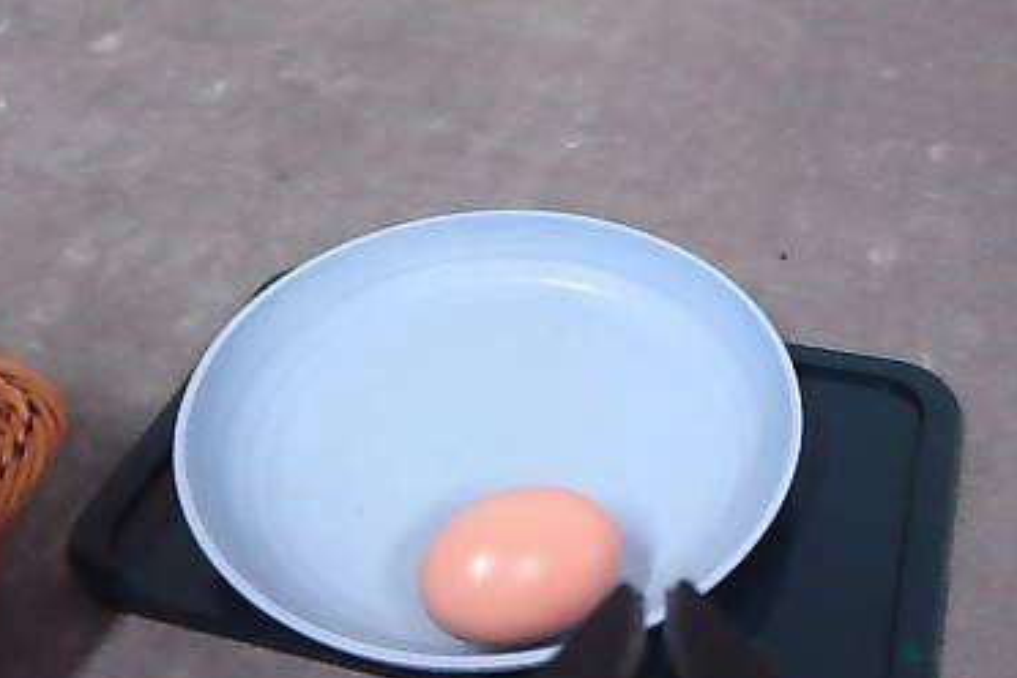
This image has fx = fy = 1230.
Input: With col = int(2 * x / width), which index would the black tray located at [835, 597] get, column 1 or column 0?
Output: Column 1.
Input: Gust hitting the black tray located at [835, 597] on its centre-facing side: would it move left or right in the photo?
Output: Right.
